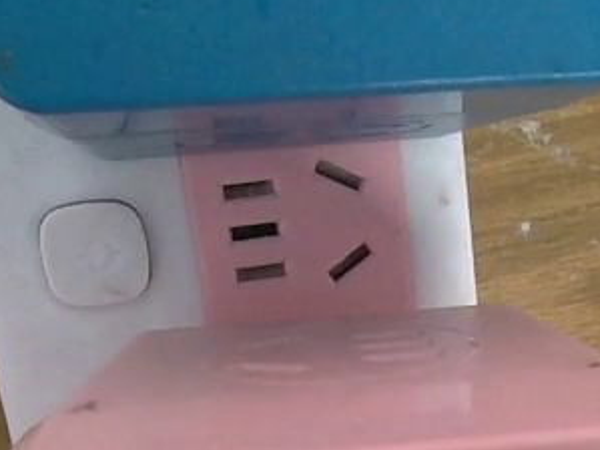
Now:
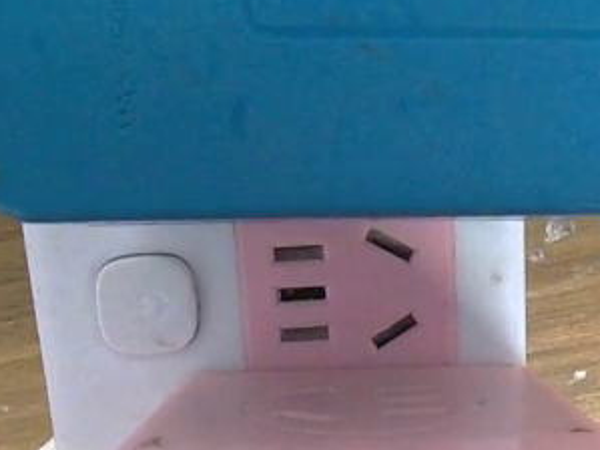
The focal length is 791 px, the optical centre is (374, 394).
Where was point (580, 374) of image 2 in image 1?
hidden
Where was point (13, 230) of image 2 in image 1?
out of view
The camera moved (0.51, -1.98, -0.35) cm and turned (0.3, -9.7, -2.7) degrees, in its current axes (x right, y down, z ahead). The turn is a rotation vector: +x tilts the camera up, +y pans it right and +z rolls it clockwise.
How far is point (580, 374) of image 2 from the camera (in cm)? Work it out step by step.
Match in image 1: hidden, so can't triangulate
Estimated depth ≈ 15.8 cm
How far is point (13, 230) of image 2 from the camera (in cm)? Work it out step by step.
Match in image 1: out of view, so can't triangulate
Estimated depth ≈ 14.6 cm
